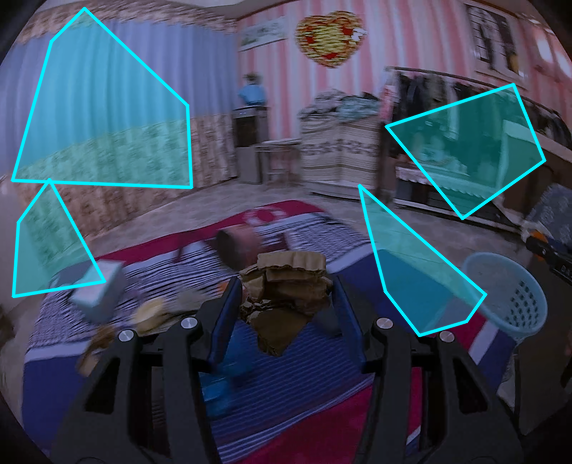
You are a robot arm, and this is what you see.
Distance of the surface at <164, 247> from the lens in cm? 40.7
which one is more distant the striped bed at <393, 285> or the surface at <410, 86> surface at <410, 86>
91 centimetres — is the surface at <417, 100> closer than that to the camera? Nope.
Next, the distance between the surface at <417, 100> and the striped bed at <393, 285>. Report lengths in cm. 180.4
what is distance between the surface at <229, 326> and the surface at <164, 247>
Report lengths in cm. 39.8
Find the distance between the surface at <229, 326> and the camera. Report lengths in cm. 8.1
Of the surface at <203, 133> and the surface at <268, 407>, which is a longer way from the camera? surface at <203, 133>
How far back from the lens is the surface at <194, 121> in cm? 232.5
